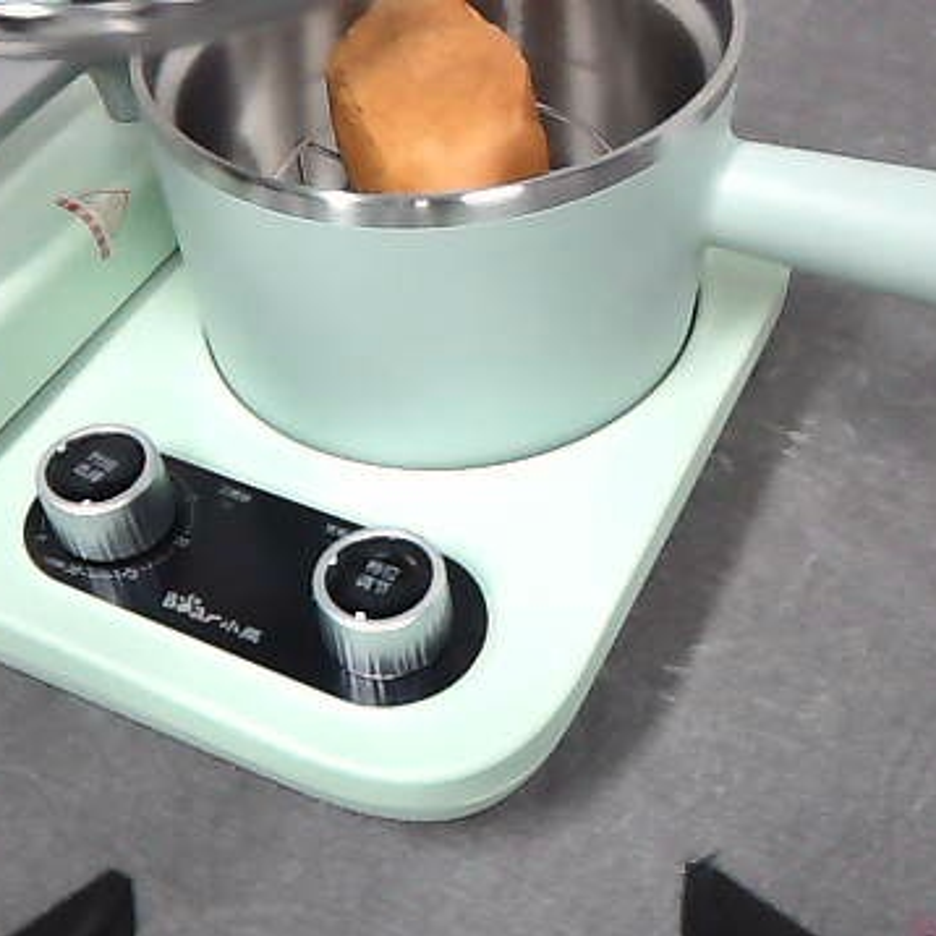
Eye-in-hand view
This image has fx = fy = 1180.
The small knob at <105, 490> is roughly thirty-three millimetres across.
